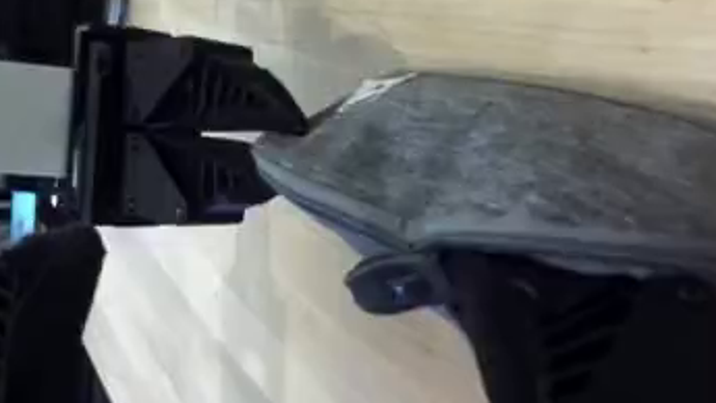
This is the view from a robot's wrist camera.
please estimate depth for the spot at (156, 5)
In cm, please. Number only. 69.1
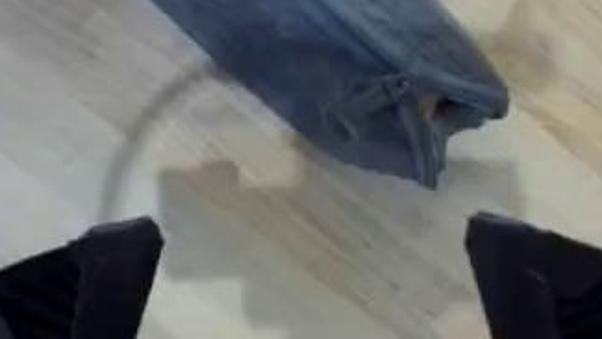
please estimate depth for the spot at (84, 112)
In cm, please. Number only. 34.7
